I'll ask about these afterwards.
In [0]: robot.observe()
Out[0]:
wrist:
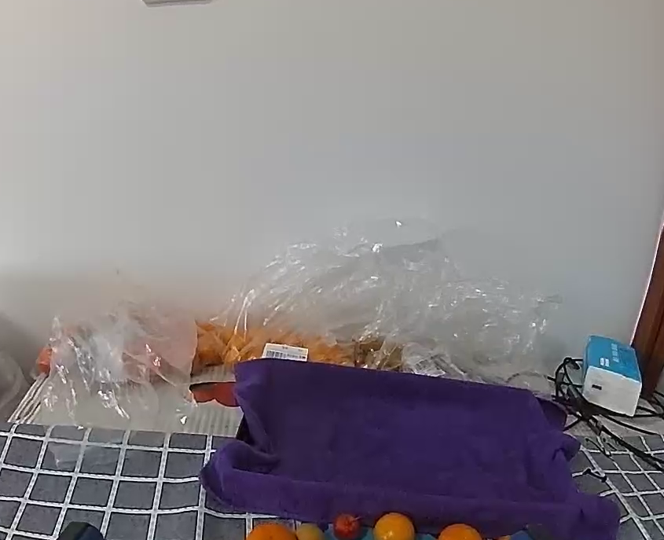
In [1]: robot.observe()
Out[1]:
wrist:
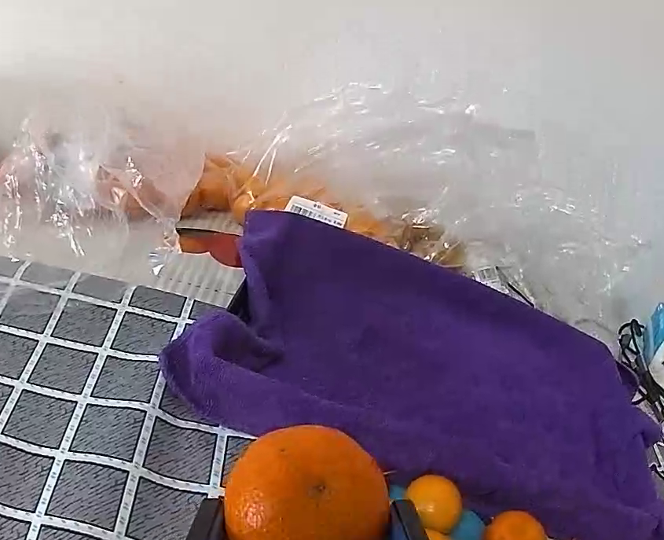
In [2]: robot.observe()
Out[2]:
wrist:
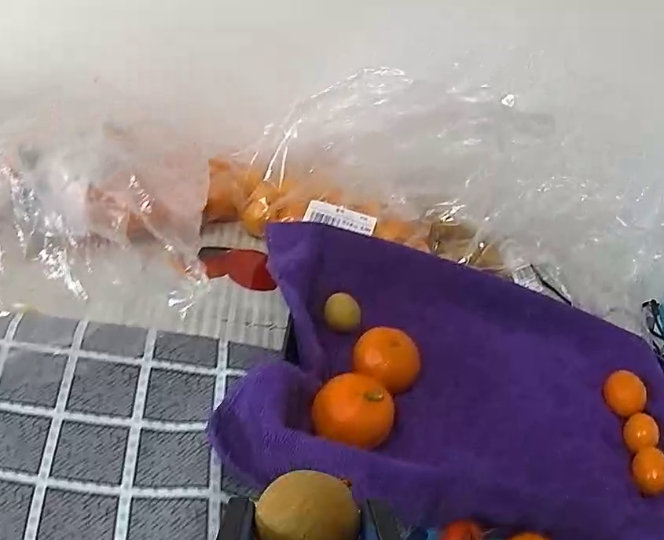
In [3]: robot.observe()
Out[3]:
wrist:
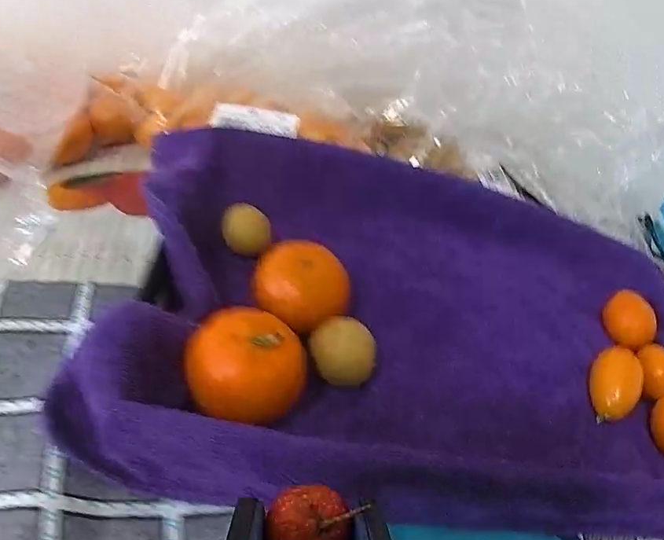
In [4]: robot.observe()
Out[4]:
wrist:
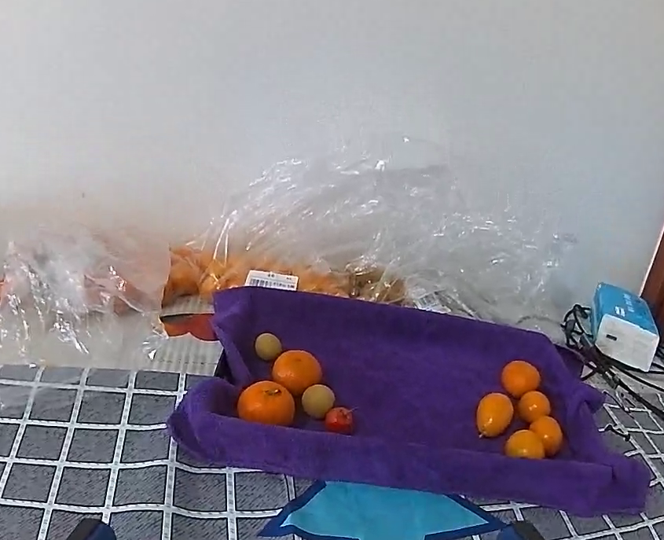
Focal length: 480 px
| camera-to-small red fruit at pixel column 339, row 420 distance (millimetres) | 348 |
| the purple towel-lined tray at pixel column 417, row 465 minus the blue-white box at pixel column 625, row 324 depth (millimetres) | -235 |
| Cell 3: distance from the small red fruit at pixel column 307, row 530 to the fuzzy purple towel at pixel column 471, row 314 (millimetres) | 173 |
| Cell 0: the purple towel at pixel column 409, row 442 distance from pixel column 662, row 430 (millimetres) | 415 |
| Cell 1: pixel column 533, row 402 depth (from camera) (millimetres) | 355 |
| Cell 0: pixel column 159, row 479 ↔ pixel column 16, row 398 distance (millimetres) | 348 |
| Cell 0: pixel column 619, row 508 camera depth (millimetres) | 388 |
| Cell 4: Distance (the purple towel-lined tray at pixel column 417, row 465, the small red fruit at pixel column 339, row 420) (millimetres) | 70 |
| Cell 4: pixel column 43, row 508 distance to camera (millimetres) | 247 |
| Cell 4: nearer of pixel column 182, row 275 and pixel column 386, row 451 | pixel column 386, row 451 |
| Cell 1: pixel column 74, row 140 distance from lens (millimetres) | 365 |
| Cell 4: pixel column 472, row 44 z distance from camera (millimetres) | 545 |
